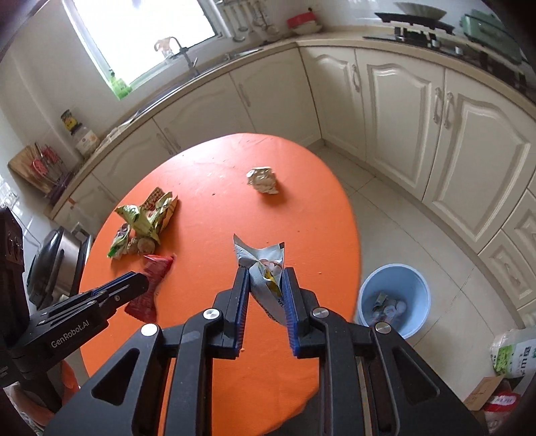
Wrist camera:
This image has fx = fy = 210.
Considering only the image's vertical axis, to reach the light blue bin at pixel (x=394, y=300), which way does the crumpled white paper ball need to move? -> down
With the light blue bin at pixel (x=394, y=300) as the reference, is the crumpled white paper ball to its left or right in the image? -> left
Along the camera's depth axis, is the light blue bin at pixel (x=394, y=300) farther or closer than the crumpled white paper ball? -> farther
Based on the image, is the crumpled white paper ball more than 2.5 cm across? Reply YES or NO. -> YES
